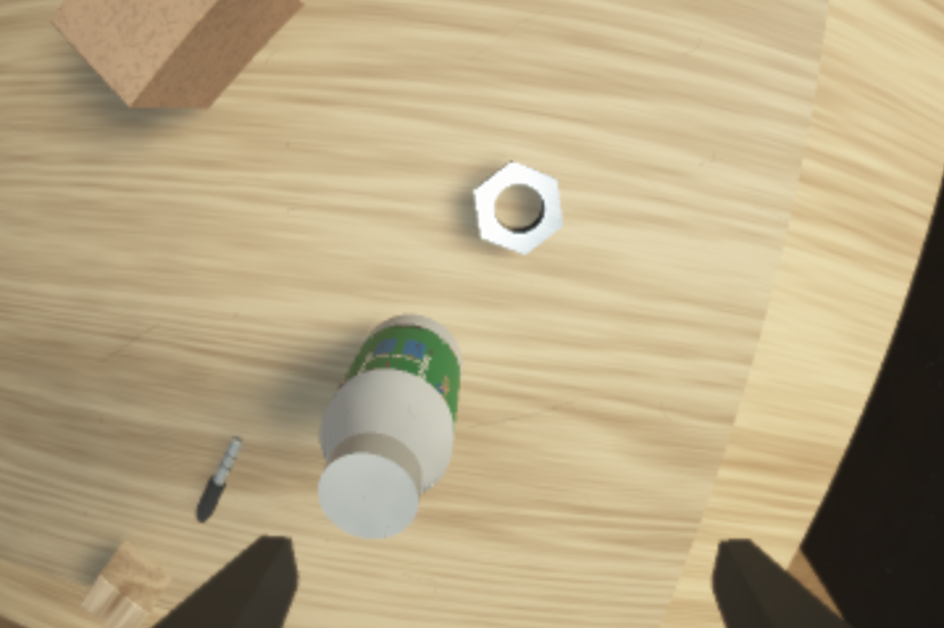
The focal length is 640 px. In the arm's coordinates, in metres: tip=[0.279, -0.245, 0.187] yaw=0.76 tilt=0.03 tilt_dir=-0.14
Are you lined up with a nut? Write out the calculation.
Nut: pixel (519, 235)
Spot straight below the gripper: (498, 314)
Gap right in the picture ≈ 0.009 m
Gap up in the picture ≈ 0.037 m
Picture right, in the arm's axes = (cos(yaw), sin(yaw)) = (cos(0.76), sin(0.76)) = (0.725, 0.689)
Picture up, in the arm's axes = (-sin(yaw), cos(yaw)) = (-0.689, 0.725)
Move = gap right · picture right + gap up · picture up = 0.009 · (0.725, 0.689) + 0.037 · (-0.689, 0.725) = (-0.019, 0.033) m
New position = tip + move = (0.279, -0.245) + (-0.019, 0.033) = (0.260, -0.212) m
Distance to move = √((-0.019)² + 0.033²) = 0.038 m
Lined up (within 0.02 m)? 0.038 ≥ 0.02, so no
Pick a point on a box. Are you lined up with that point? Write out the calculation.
Box: pixel (172, 9)
Spot straight below the gripper: (498, 314)
Gap right in the picture ≈ -0.106 m
Gap up in the picture ≈ 0.127 m
Picture right, in the arm's axes = (cos(yaw), sin(yaw)) = (cos(0.76), sin(0.76)) = (0.725, 0.689)
Picture up, in the arm's axes = (-sin(yaw), cos(yaw)) = (-0.689, 0.725)
Move = gap right · picture right + gap up · picture up = -0.106 · (0.725, 0.689) + 0.127 · (-0.689, 0.725) = (-0.164, 0.019) m
New position = tip + move = (0.279, -0.245) + (-0.164, 0.019) = (0.115, -0.226) m
Distance to move = √((-0.164)² + 0.019²) = 0.165 m
Lined up (within 0.02 m)? 0.165 ≥ 0.02, so no
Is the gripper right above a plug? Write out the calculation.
Plug: pixel (216, 482)
Spot straight below the gripper: (498, 314)
Gap right in the picture ≈ -0.142 m
Gap up in the picture ≈ -0.083 m
Picture right, in the arm's axes = (cos(yaw), sin(yaw)) = (cos(0.76), sin(0.76)) = (0.725, 0.689)
Picture up, in the arm's axes = (-sin(yaw), cos(yaw)) = (-0.689, 0.725)
Move = gap right · picture right + gap up · picture up = -0.142 · (0.725, 0.689) + (-0.083) · (-0.689, 0.725) = (-0.046, -0.158) m
New position = tip + move = (0.279, -0.245) + (-0.046, -0.158) = (0.233, -0.403) m
Distance to move = √((-0.046)² + (-0.158)²) = 0.165 m
Lined up (within 0.02 m)? 0.165 ≥ 0.02, so no
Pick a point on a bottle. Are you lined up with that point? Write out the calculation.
Bottle: pixel (390, 426)
Spot straight below the gripper: (498, 314)
Gap right in the picture ≈ -0.034 m
Gap up in the picture ≈ -0.008 m
Picture right, in the arm's axes = (cos(yaw), sin(yaw)) = (cos(0.76), sin(0.76)) = (0.725, 0.689)
Picture up, in the arm's axes = (-sin(yaw), cos(yaw)) = (-0.689, 0.725)
Move = gap right · picture right + gap up · picture up = -0.034 · (0.725, 0.689) + (-0.008) · (-0.689, 0.725) = (-0.019, -0.029) m
New position = tip + move = (0.279, -0.245) + (-0.019, -0.029) = (0.260, -0.274) m
Distance to move = √((-0.019)² + (-0.029)²) = 0.035 m
Lined up (within 0.02 m)? 0.035 ≥ 0.02, so no
